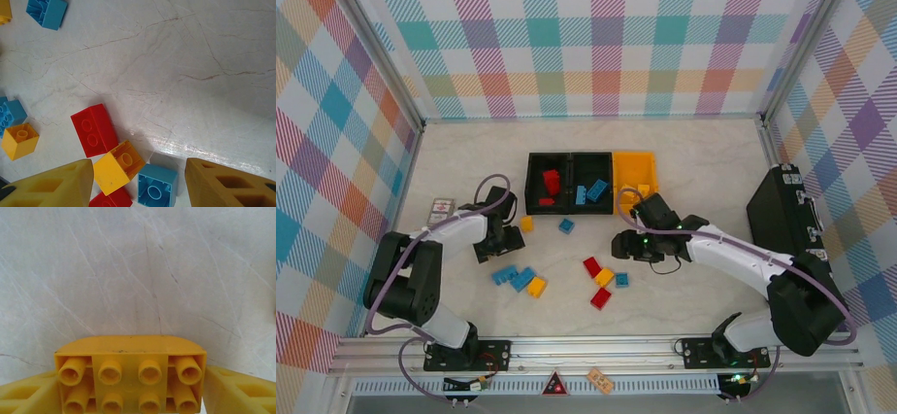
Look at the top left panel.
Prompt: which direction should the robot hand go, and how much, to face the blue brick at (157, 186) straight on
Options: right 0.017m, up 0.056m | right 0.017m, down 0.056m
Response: right 0.017m, down 0.056m

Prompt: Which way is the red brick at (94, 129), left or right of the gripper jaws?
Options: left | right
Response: left

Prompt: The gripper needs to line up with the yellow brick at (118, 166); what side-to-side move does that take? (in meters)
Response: Left 0.017m

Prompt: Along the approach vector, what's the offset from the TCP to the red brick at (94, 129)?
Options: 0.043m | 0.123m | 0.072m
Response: 0.072m

